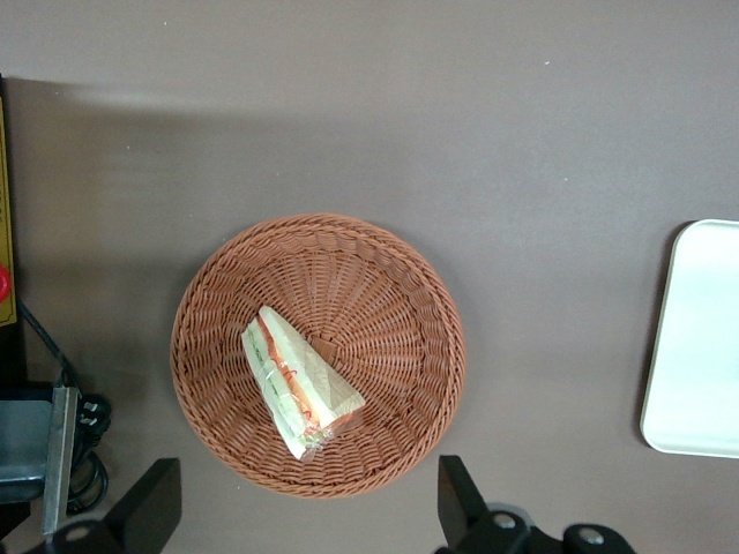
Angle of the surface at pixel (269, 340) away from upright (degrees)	44
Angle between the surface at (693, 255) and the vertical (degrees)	89
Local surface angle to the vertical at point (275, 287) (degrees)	86
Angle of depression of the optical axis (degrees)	83
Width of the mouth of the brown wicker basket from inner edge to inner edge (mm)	274
